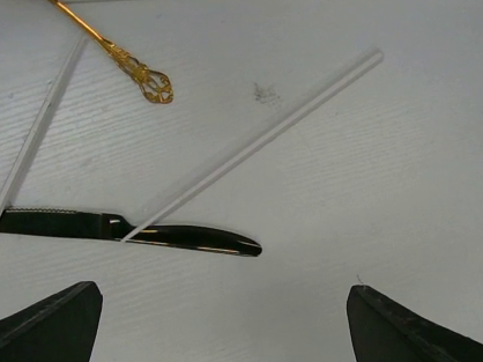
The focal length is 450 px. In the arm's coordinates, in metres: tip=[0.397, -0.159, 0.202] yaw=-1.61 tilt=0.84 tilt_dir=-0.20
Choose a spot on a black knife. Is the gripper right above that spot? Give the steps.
Black knife: pixel (61, 223)
Spot straight below the gripper: (187, 251)
Gap right in the picture: about -0.087 m
Gap up in the picture: about 0.021 m
Picture right, in the arm's axes = (cos(yaw), sin(yaw)) = (cos(-1.61), sin(-1.61)) = (-0.039, -0.999)
Picture up, in the arm's axes = (-sin(yaw), cos(yaw)) = (0.999, -0.039)
Move = gap right * picture right + gap up * picture up = -0.087 * (-0.039, -0.999) + 0.021 * (0.999, -0.039) = (0.024, 0.086) m
Goal = tip + move = (0.397, -0.159) + (0.024, 0.086) = (0.421, -0.073) m
Distance to move = sqrt(0.024^2 + 0.086^2) = 0.089 m
Lined up (within 0.02 m)? 0.089 >= 0.02, so no
